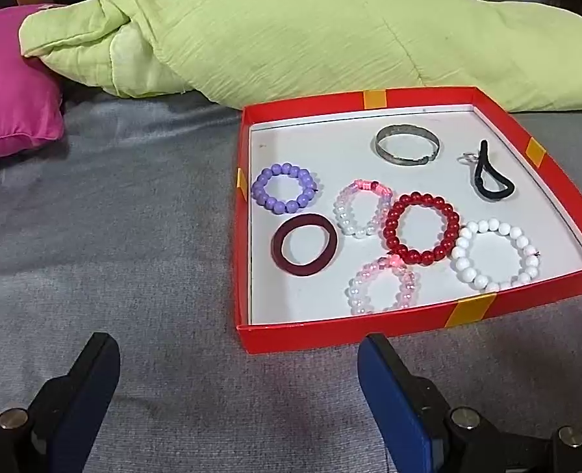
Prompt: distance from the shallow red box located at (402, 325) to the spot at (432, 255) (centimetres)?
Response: approx 6.4 cm

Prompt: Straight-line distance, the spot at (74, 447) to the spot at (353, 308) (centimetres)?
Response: 19.1 cm

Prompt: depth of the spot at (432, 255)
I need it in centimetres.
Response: The depth is 25.7 cm.

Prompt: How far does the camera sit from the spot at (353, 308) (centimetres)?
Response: Around 23.9 cm.

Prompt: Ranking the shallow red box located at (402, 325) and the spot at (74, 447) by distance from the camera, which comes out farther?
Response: The farther one is the shallow red box located at (402, 325).

